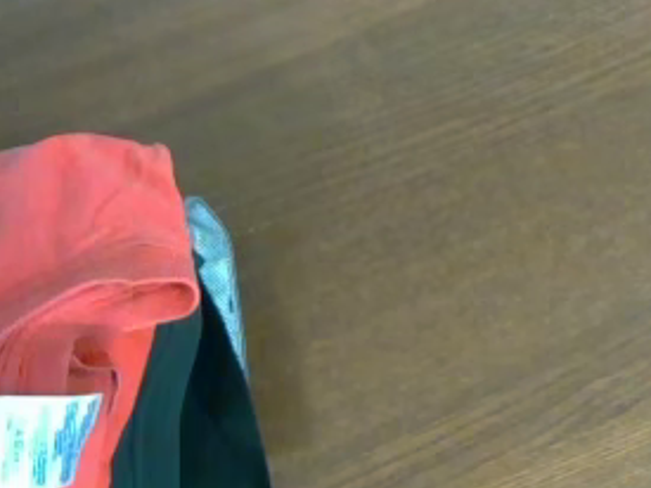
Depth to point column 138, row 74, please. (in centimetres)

51.5 centimetres

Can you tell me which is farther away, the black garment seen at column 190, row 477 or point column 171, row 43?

point column 171, row 43

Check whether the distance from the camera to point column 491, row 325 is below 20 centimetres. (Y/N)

N

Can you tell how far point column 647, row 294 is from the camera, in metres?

0.388 metres

